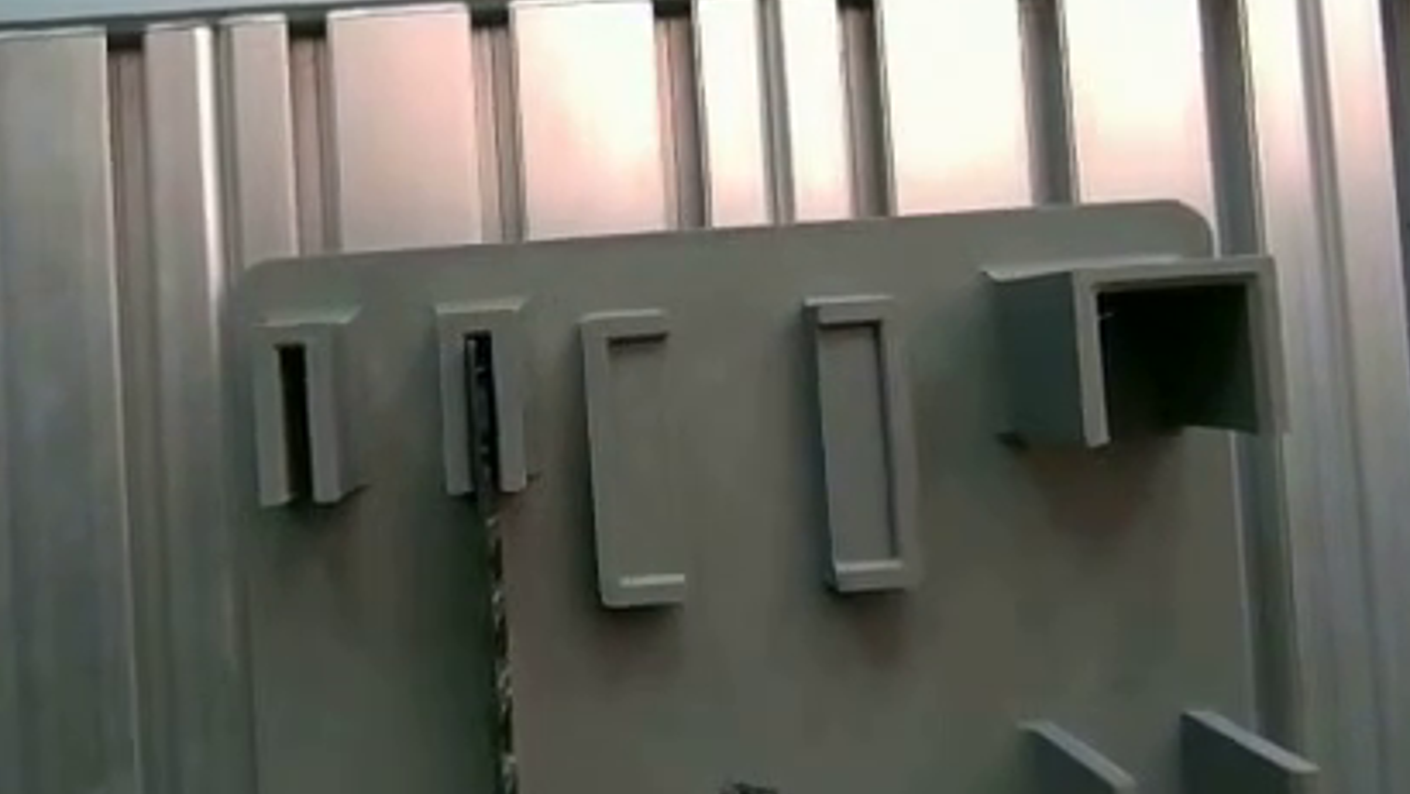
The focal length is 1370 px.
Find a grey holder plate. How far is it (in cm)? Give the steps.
Location: (813, 565)
Opposite edges: (259, 691), (1244, 623)
Size in pixels = √((1244 − 259)² + (691 − 623)²) = 987 px
Actual size ≈ 20.7 cm
Depth = focal length × actual size / size in pixels = 1370 × 20.7 / 987 = 28.7 cm
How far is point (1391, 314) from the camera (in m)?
0.294
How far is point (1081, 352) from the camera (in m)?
0.249
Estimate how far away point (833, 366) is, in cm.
27.8
